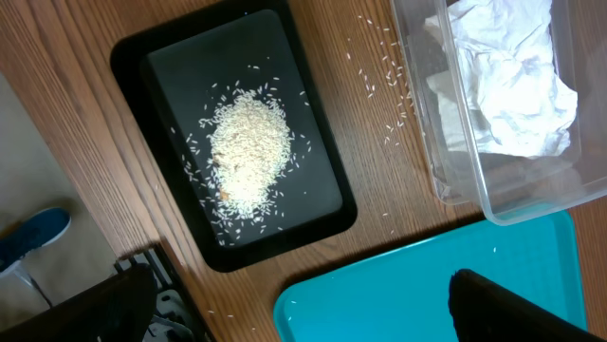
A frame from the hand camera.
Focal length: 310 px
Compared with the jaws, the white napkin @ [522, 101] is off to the right.
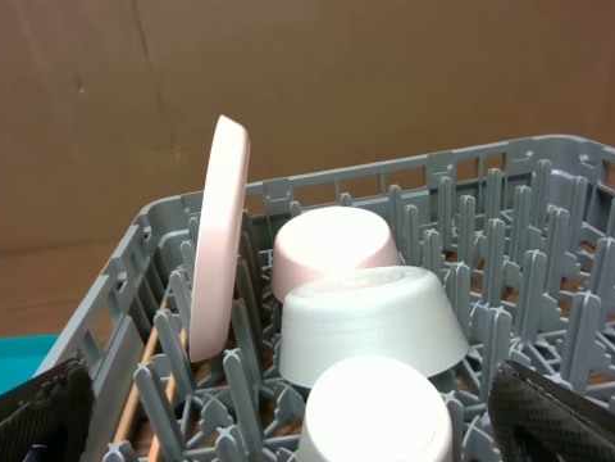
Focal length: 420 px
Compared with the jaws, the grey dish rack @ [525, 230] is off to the right.
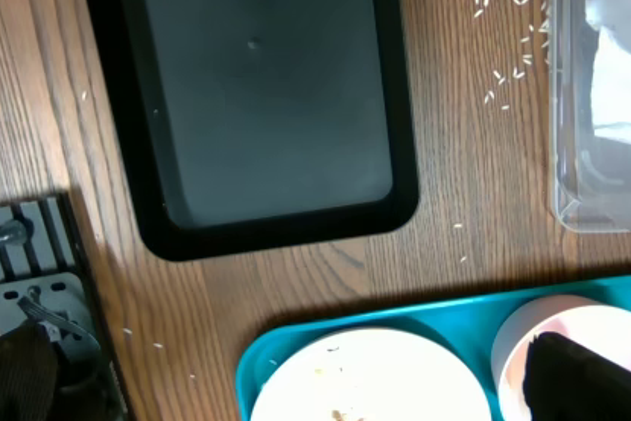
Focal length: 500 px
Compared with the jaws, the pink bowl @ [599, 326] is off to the right.
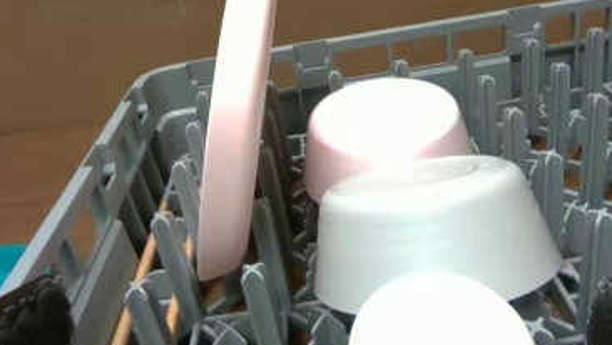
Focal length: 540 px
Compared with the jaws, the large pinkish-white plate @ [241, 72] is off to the left.
